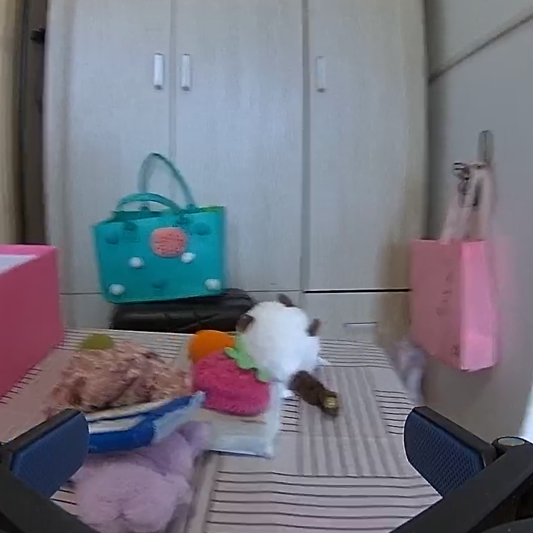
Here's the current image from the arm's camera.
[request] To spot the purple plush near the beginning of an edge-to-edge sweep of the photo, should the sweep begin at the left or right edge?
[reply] Left.
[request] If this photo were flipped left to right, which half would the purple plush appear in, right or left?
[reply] Right.
